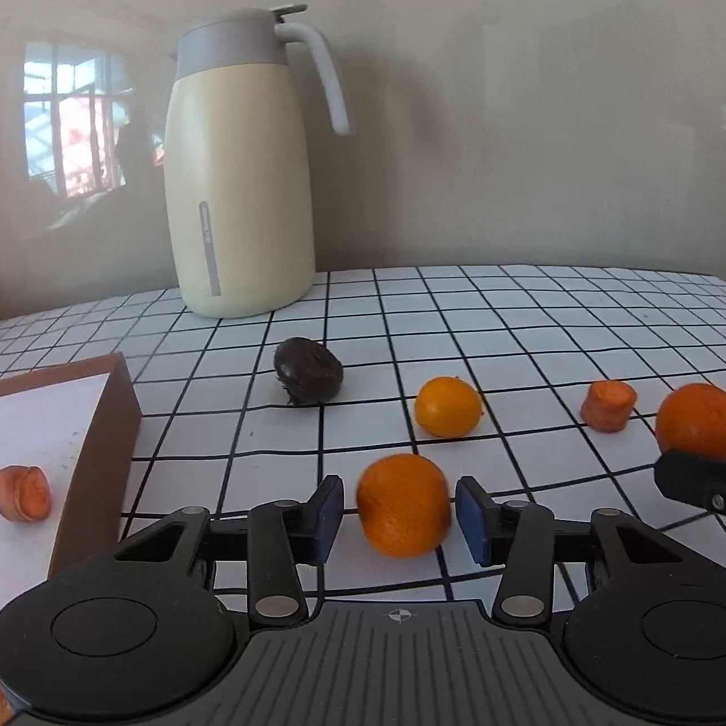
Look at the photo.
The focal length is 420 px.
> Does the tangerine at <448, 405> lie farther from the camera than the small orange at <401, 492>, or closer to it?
Farther
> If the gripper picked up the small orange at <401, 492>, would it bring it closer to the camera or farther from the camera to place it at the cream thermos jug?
Farther
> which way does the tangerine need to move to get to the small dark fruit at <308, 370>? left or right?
Left
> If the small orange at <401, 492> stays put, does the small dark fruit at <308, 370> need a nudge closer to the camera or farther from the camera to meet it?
Closer
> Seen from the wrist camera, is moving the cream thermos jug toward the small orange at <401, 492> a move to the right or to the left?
Right
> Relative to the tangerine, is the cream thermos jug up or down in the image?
Up
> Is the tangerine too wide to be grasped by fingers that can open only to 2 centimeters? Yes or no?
Yes
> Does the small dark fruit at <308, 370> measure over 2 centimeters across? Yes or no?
Yes
